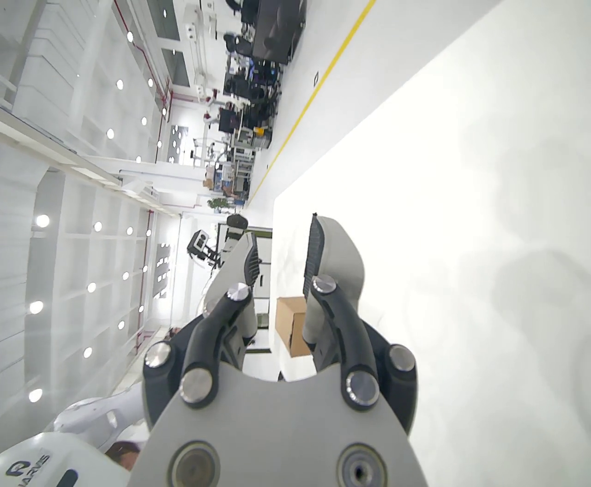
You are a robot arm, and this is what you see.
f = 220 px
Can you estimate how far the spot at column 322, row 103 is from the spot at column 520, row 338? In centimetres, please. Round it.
Close to 214 cm.

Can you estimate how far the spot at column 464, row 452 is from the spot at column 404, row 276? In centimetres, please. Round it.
Close to 16 cm.

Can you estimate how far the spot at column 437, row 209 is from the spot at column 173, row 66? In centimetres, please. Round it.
Close to 775 cm.

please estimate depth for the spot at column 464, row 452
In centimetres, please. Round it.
Its depth is about 15 cm.

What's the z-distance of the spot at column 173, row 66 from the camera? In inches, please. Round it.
Depth: 222 in.

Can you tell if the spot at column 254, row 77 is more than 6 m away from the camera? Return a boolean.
False

